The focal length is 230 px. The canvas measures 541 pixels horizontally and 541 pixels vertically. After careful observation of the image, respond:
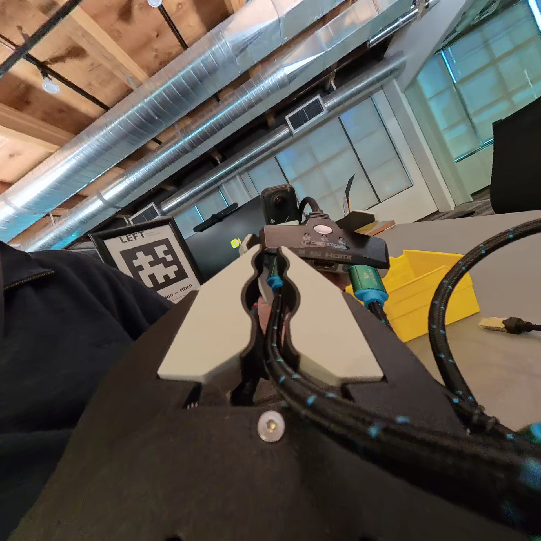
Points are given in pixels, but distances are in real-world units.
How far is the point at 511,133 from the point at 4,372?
165.5 centimetres

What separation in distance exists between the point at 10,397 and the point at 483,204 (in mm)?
5187

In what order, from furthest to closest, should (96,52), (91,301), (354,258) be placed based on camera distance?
(96,52) > (91,301) > (354,258)

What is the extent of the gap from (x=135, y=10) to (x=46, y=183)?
202.9 centimetres

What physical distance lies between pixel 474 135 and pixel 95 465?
6.266 metres

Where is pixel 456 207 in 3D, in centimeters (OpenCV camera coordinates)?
(357.8, -120.7, 437.0)

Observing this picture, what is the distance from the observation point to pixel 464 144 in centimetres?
430.7

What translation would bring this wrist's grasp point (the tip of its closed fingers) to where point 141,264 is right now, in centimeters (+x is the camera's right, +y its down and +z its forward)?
(-39.5, -0.3, 54.4)

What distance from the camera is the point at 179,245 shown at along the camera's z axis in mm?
785

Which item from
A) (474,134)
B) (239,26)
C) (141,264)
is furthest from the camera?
(474,134)

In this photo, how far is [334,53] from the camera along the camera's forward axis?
2849 mm

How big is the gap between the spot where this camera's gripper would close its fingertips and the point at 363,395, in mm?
107

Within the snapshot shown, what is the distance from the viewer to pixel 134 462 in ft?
0.145

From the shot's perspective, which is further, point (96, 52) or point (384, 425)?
point (96, 52)

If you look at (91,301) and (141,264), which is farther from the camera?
(141,264)

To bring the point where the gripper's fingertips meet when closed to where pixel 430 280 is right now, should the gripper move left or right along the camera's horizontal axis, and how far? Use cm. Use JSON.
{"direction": "right", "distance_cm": 26.2}

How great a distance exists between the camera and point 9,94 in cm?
220.1

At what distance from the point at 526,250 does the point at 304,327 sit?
0.678 metres

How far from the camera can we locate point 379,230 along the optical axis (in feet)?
5.780

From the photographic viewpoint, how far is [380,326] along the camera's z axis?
8.0 centimetres

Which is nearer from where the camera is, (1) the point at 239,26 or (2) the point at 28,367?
(2) the point at 28,367

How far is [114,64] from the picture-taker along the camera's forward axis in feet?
6.974

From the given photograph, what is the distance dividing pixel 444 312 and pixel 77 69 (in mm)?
3593

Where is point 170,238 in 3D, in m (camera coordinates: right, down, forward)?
(-0.342, -0.109, 0.772)

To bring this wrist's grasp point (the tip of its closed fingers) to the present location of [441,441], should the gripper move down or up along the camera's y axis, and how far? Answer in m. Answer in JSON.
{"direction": "down", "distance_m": 0.049}

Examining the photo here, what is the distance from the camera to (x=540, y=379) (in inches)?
9.46

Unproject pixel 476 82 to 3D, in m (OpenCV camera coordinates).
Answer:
(3.722, -3.406, 4.104)
